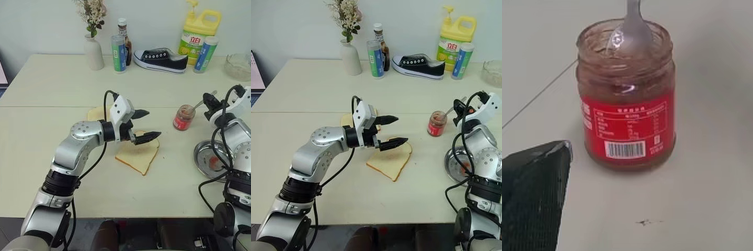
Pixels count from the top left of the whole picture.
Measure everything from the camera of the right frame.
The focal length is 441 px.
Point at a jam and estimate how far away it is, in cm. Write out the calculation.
Location: (625, 95)
Edges: (580, 95), (673, 95)
Size in the image = 673 − 580 = 93 px
True size ≈ 5.3 cm
Distance from the camera = focal length × true size ÷ size in the image = 441 × 5.3 ÷ 93 = 25.1 cm
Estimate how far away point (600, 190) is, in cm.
26.3
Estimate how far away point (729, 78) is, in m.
0.363
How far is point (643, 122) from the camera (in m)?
0.253
